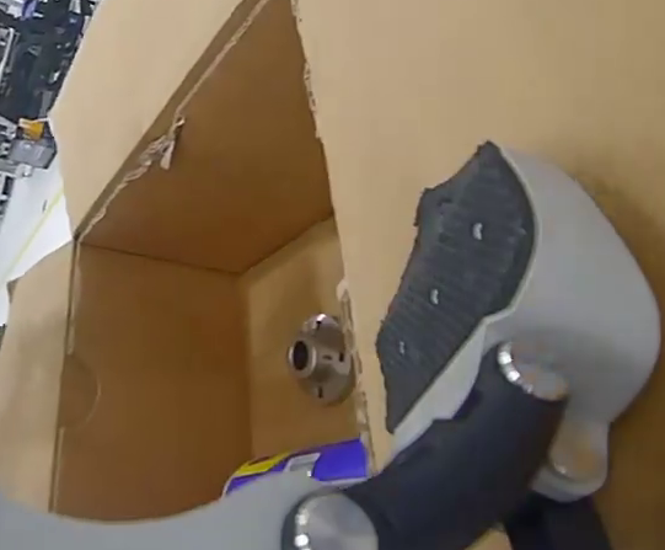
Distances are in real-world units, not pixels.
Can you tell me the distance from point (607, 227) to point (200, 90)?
23.8 cm

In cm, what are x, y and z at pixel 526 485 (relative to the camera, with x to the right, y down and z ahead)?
(2.0, 2.3, 7.9)

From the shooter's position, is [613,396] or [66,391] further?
[66,391]

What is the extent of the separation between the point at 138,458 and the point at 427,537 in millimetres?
447

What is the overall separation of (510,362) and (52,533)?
0.055 m

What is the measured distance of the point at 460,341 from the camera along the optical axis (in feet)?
0.290

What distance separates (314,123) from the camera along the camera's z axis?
1.091ft

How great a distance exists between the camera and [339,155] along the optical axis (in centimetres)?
20.2

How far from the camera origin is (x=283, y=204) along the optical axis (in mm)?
427

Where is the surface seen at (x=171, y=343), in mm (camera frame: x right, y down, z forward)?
(-138, 64, 510)

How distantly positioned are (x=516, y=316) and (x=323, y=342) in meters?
0.355

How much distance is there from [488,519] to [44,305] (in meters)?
0.479

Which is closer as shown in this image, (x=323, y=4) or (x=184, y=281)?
(x=323, y=4)

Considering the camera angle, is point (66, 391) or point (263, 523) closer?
point (263, 523)

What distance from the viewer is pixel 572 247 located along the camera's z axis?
0.295 feet

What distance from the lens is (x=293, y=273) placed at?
0.489 meters

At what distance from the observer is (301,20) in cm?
22.6

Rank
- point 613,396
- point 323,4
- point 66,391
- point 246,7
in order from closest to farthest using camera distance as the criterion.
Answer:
point 613,396 → point 323,4 → point 246,7 → point 66,391

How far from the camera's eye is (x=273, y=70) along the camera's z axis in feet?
0.939

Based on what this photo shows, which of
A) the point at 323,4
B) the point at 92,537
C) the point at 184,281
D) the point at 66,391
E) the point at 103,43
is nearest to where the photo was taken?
the point at 92,537

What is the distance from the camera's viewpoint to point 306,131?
1.111ft

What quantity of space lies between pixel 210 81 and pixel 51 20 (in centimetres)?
463.6

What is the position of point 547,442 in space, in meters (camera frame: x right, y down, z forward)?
(0.023, 0.019, 0.081)
